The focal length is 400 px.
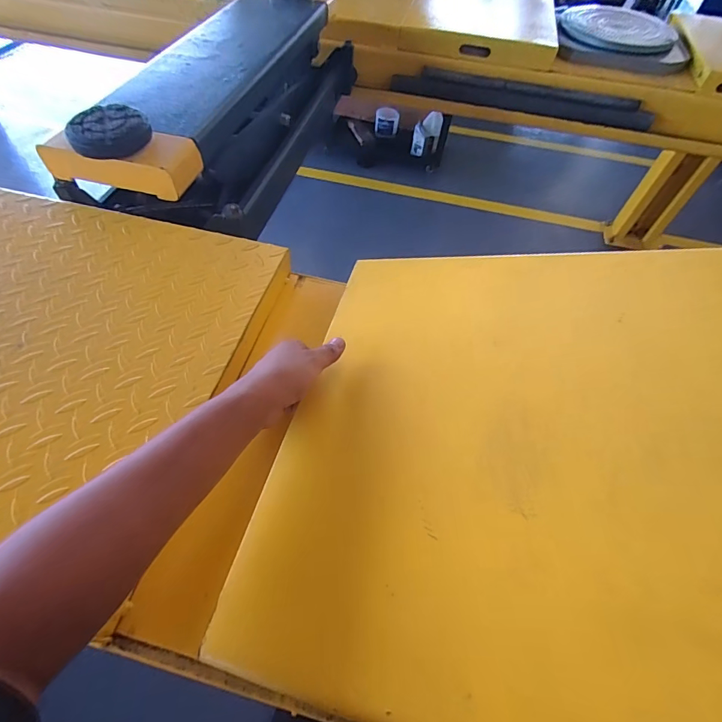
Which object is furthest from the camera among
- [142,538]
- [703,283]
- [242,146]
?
[242,146]

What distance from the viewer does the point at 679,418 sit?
34.9 cm

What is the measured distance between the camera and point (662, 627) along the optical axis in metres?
0.266

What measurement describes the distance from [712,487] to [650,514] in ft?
0.156

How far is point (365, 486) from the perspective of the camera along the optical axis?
0.363 meters

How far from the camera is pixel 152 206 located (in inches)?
30.24

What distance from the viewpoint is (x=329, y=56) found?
43.96 inches

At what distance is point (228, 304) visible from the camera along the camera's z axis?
1.689 ft

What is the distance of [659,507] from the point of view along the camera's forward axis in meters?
0.308

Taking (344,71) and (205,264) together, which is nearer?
(205,264)

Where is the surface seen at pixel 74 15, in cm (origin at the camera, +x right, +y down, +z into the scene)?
(-93.1, -112.1, 127.3)

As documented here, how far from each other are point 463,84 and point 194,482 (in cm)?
131.3

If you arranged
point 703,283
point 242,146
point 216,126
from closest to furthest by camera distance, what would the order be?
point 703,283
point 216,126
point 242,146

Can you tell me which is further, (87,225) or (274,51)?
(274,51)

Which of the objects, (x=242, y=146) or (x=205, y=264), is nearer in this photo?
(x=205, y=264)

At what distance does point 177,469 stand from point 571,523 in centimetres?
30.3

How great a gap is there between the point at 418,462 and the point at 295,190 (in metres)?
1.853

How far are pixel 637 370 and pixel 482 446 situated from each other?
0.165m

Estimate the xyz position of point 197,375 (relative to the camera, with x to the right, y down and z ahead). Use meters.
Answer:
(-0.187, 0.017, 0.451)

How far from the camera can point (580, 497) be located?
32.2 centimetres

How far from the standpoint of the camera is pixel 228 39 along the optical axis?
2.790 ft

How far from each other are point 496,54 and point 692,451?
1.269 meters

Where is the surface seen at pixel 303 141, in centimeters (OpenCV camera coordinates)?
(-14.7, -55.7, 102.1)
